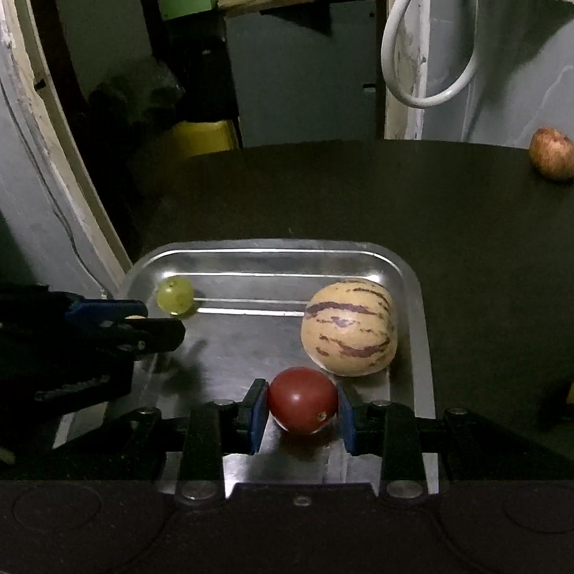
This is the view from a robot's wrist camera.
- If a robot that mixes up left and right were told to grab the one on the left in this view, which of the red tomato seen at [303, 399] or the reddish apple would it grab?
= the reddish apple
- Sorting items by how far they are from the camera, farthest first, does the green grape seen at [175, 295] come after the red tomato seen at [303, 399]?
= no
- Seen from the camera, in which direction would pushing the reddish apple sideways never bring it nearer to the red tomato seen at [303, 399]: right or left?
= right
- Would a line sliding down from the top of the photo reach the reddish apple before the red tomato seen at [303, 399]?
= yes
